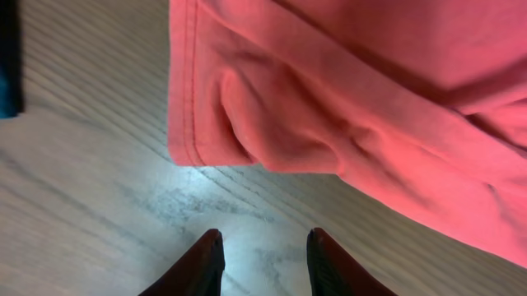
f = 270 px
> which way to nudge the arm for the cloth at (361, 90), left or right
right
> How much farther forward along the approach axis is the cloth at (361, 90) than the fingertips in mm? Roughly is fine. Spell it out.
one hundred fourteen millimetres
